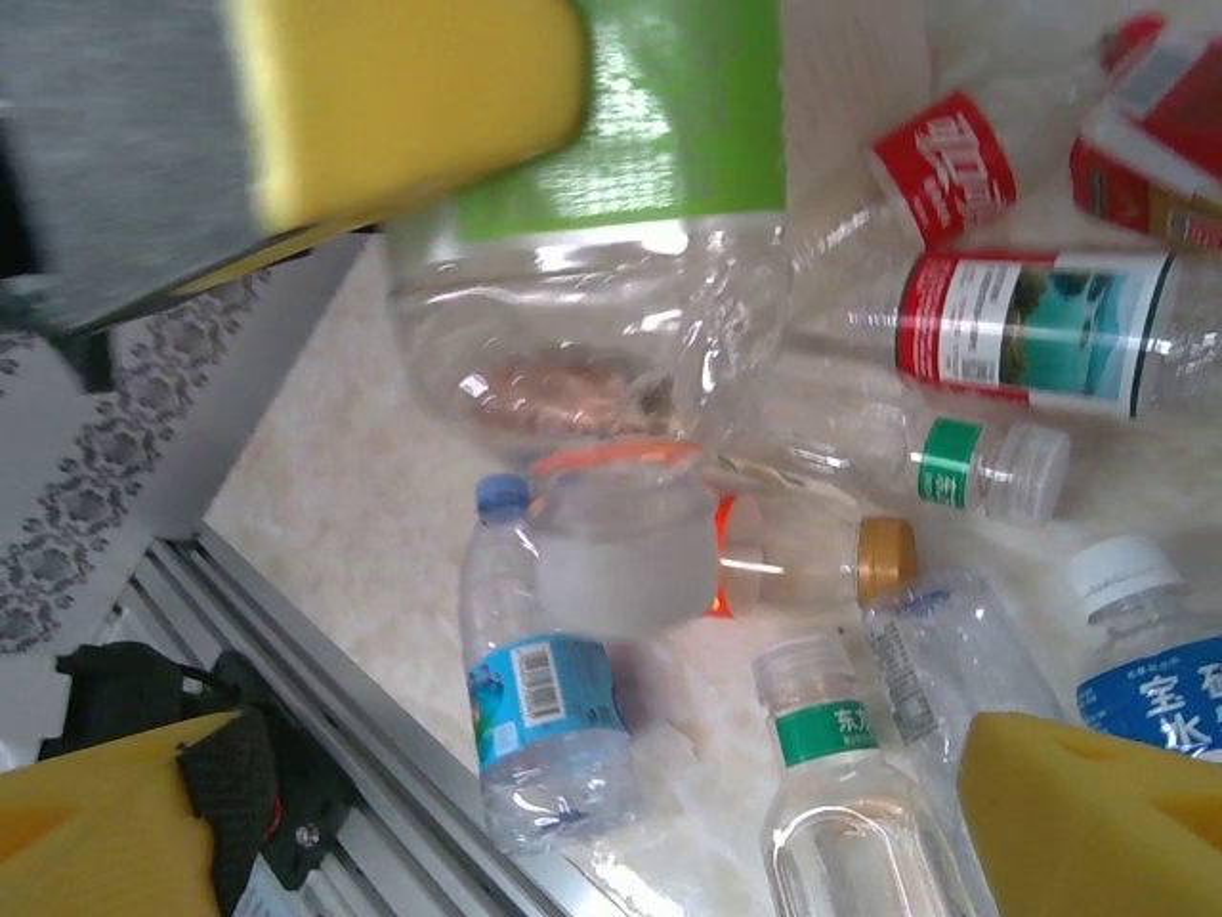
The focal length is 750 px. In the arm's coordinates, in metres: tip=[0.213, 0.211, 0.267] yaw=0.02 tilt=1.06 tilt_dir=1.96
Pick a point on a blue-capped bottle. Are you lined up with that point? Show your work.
Blue-capped bottle: at (558, 782)
Spot straight below the gripper: (976, 827)
Offset right in the picture ≈ -0.161 m
Offset up in the picture ≈ 0.022 m
Picture right, in the arm's axes = (cos(yaw), sin(yaw)) = (cos(0.02), sin(0.02)) = (1.000, 0.020)
Picture up, in the arm's axes = (-sin(yaw), cos(yaw)) = (-0.020, 1.000)
Move = offset right · picture right + offset up · picture up = -0.161 · (1.000, 0.020) + 0.022 · (-0.020, 1.000) = (-0.161, 0.019) m
New position = tip + move = (0.213, 0.211) + (-0.161, 0.019) = (0.052, 0.230) m
Length of the move = √((-0.161)² + 0.019²) = 0.162 m
Lined up (within 0.02 m)? 0.162 ≥ 0.02, so no
